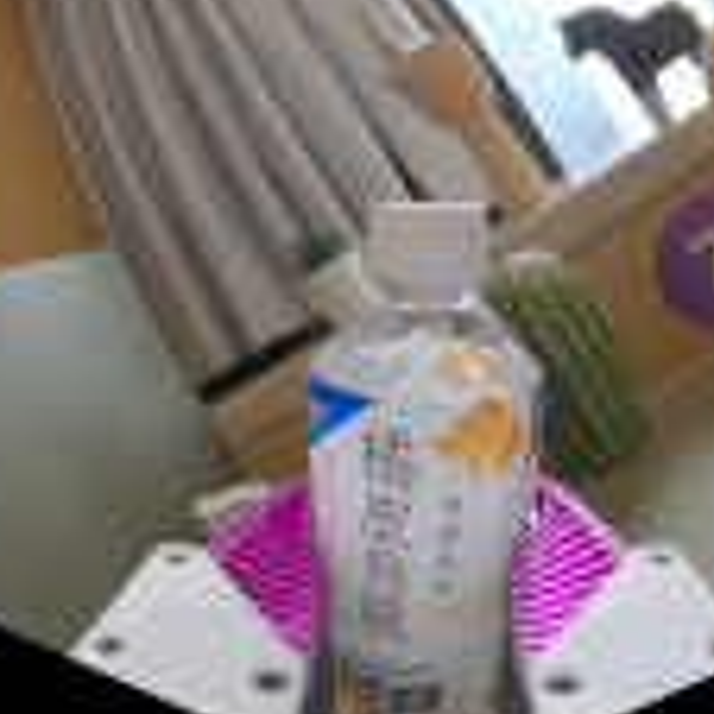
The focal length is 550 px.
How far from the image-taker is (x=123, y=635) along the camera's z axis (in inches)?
3.07

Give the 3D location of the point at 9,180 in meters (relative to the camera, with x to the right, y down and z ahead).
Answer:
(-0.594, -0.260, 0.757)

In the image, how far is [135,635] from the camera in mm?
79

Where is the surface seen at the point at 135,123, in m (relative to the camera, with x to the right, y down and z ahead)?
(-0.367, -0.357, 0.785)

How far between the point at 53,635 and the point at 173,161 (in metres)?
0.656

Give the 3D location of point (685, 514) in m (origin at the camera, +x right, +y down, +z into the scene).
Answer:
(0.202, 0.111, 0.298)

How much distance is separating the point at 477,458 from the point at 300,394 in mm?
446

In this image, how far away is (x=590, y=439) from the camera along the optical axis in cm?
39.5

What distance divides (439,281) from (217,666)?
0.082m

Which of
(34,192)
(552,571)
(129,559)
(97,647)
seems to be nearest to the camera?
(97,647)

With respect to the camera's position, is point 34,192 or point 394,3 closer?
point 394,3

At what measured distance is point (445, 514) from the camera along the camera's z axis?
10.4 centimetres

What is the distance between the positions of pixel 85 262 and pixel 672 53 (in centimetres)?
61.5

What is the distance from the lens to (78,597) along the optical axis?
32.6 cm

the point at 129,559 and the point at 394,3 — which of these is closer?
the point at 129,559

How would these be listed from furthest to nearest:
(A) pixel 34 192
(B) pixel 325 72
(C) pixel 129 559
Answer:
(A) pixel 34 192 → (B) pixel 325 72 → (C) pixel 129 559

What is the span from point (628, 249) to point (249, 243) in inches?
20.70

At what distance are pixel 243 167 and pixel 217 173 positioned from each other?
0.052m

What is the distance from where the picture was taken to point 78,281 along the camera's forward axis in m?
0.476

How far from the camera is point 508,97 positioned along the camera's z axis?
2.746ft

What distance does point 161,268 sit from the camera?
2.603ft

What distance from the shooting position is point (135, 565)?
15.41 inches

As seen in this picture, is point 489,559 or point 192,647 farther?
point 489,559
